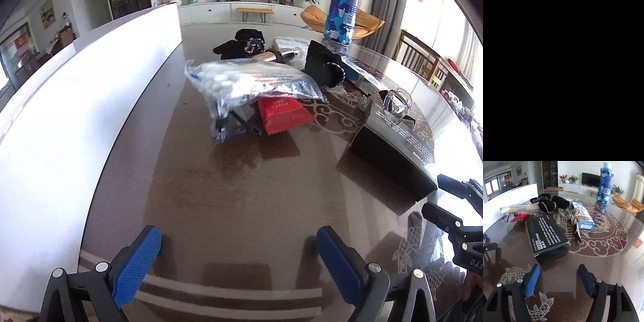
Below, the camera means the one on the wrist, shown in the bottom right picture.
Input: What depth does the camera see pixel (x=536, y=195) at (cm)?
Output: roughly 40.3 centimetres
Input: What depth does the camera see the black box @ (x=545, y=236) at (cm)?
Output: roughly 12.5 centimetres
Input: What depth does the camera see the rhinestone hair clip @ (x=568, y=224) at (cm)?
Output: roughly 17.8 centimetres
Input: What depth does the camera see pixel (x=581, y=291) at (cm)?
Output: roughly 9.8 centimetres
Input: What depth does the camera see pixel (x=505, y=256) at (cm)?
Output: roughly 13.1 centimetres
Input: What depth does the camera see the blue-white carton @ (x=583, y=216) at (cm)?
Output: roughly 19.4 centimetres
